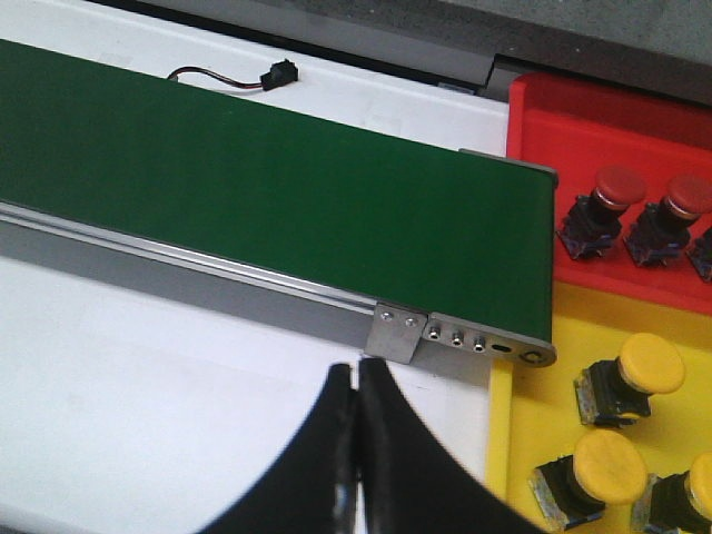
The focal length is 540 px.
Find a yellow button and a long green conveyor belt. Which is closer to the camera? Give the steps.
Yellow button: pixel (609, 466), depth ≈ 29.1 cm
Long green conveyor belt: pixel (119, 156), depth ≈ 39.0 cm
Compare the depths: 29.1 < 39.0
Answer: yellow button
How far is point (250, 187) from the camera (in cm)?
38.7
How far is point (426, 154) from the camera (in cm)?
42.3
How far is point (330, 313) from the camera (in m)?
0.417
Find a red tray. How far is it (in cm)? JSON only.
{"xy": [574, 127], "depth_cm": 56.1}
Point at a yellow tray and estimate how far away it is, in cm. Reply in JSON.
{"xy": [535, 425], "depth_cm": 37.7}
